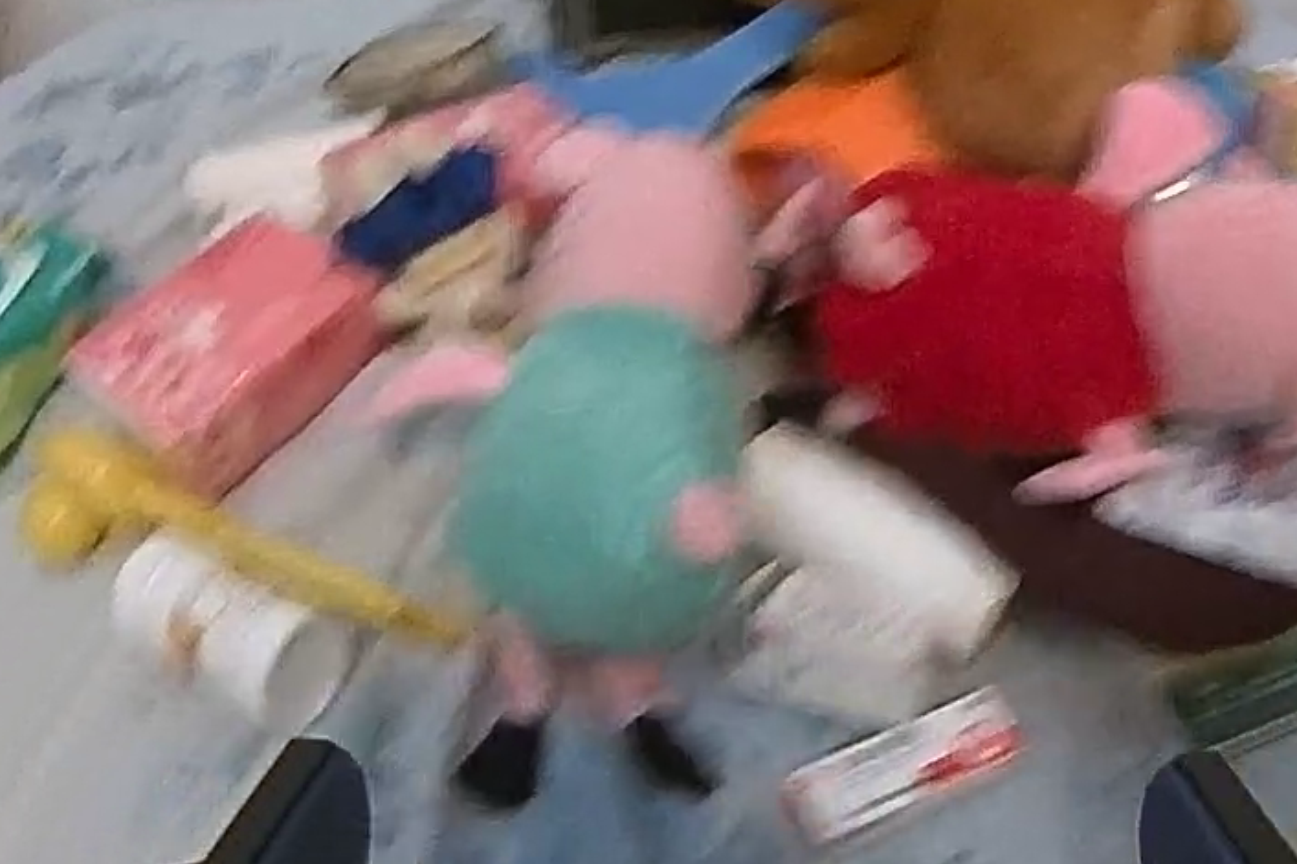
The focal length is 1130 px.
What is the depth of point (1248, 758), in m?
0.345
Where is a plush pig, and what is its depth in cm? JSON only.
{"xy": [598, 525], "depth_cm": 31.8}
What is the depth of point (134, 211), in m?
0.539
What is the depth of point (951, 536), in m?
0.352
